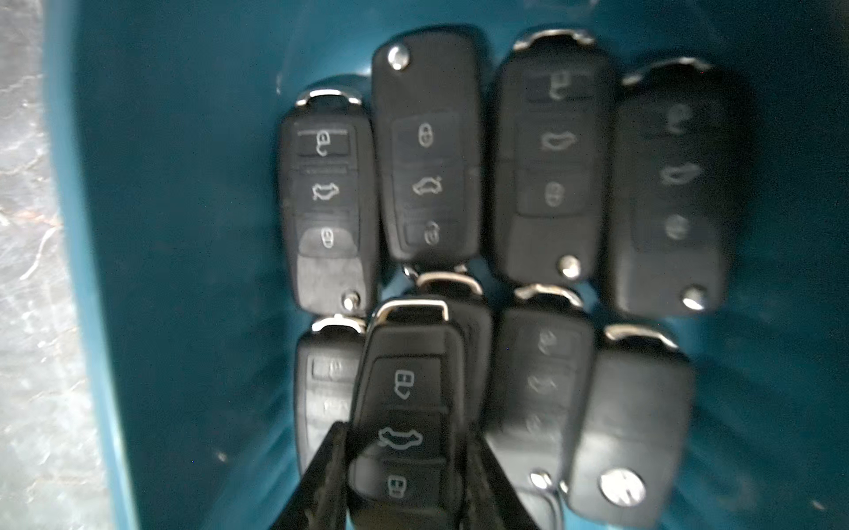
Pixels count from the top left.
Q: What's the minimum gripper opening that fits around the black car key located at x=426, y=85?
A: 3.0 cm.
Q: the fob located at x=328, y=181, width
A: 3.1 cm.
